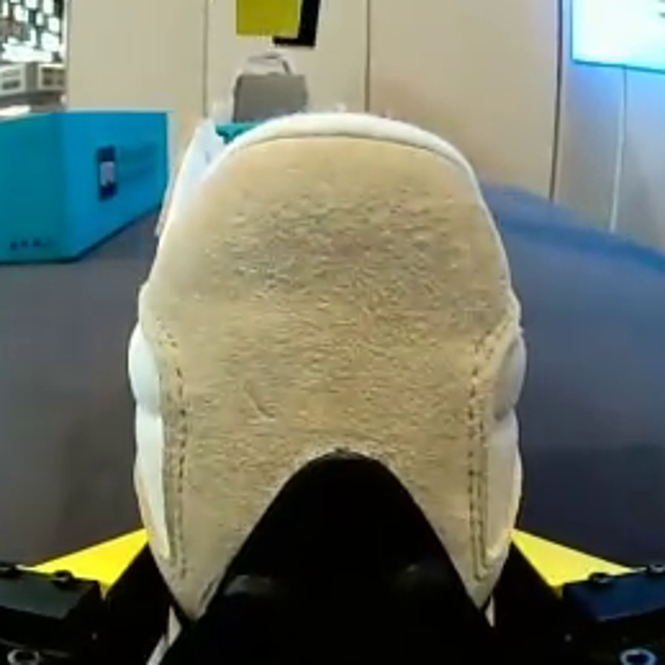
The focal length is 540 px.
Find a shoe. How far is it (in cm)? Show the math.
Position in the image: (329, 311)
Edge pixels: (129, 370), (524, 352)
Span in pixels = sqrt((524 - 129)^2 + (370 - 352)^2) = 395 px
True span: about 6.8 cm
Depth = focal length * true span / span in pixels = 540 * 6.8 / 395 = 9.3 cm
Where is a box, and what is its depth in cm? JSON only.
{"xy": [34, 188], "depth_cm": 43.1}
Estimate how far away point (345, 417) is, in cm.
8.5
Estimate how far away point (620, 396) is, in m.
0.245
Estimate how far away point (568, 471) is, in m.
0.190
